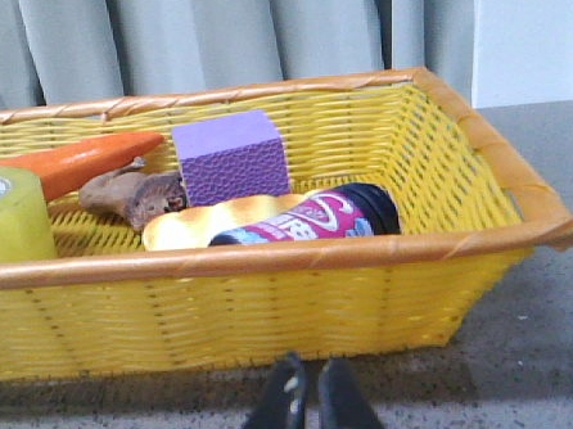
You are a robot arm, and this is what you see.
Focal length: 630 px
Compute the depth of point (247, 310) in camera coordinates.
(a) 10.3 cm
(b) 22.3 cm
b
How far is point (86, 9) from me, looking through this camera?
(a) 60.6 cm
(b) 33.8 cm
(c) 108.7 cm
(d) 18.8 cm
a
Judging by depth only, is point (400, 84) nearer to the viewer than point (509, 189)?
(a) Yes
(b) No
b
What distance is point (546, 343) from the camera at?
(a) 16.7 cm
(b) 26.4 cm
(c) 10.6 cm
b
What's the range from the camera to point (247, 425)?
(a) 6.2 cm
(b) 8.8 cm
b
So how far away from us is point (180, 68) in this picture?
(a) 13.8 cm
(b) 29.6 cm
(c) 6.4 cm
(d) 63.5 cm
d
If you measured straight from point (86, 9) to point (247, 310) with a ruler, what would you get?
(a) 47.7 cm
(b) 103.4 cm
a
